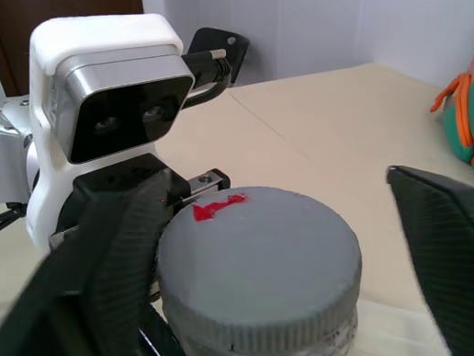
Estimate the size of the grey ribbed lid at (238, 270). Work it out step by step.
Physical size ≈ 4.6 cm
Endpoints: (159, 270), (360, 270)
Size in pixels = 360 − 159 = 201 px
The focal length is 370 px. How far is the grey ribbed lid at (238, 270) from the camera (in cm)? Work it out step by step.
Depth = focal length × physical size ÷ size in pixels = 370 × 4.6 ÷ 201 = 8.5 cm
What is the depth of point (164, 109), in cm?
13.6
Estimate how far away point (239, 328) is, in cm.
7.1
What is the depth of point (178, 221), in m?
0.099
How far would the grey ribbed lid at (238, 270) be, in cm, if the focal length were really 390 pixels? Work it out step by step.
Depth = focal length × physical size ÷ size in pixels = 390 × 4.6 ÷ 201 = 8.9 cm
